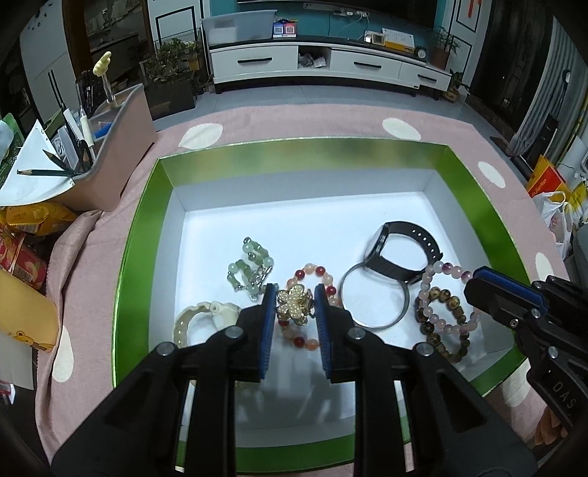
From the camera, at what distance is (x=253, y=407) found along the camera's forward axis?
0.398 feet

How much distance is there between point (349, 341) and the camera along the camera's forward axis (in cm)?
7.5

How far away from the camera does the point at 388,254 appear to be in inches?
7.57

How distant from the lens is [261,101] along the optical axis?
1285 mm

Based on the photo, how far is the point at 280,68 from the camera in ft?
4.227

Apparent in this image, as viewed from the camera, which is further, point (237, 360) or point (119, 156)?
point (119, 156)

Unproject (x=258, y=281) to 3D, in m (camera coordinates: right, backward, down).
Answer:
(-0.027, -0.172, 0.038)

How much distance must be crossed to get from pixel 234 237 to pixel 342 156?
0.391 feet

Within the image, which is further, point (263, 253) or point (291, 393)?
point (263, 253)

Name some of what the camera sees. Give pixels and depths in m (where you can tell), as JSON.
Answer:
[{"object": "green bead bracelet", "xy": [250, 264]}, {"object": "black watch", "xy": [401, 253], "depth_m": 0.192}, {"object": "green box", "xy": [140, 235], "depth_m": 0.125}, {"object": "cream bangle", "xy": [206, 316]}, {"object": "gold pearl flower clip", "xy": [294, 305], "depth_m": 0.121}, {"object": "silver bangle", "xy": [375, 297]}]

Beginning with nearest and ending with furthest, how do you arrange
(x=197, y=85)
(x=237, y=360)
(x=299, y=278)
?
(x=237, y=360), (x=299, y=278), (x=197, y=85)

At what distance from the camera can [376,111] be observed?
13.86 inches

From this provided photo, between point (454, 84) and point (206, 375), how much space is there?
2.790m

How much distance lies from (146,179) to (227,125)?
14.4 cm

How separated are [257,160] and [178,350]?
0.492 feet

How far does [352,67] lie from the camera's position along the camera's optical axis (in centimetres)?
132.0

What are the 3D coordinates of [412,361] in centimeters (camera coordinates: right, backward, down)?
(4.3, -6.4, 4.7)

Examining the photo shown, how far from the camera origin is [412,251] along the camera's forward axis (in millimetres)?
194
